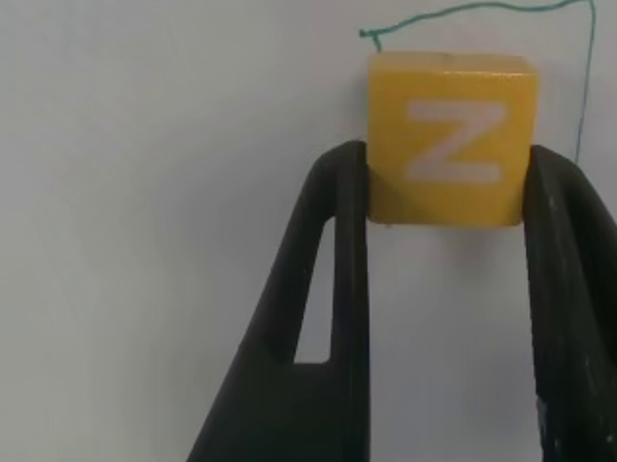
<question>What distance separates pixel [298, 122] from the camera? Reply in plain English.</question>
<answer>From where the picture was taken, pixel [298, 122] is about 14.6 cm away.</answer>
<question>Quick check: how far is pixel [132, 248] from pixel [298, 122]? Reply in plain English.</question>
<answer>Going straight from pixel [132, 248] to pixel [298, 122] covers 5.4 cm.</answer>
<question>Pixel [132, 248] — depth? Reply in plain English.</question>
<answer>The distance from the camera to pixel [132, 248] is 16.4 cm.</answer>
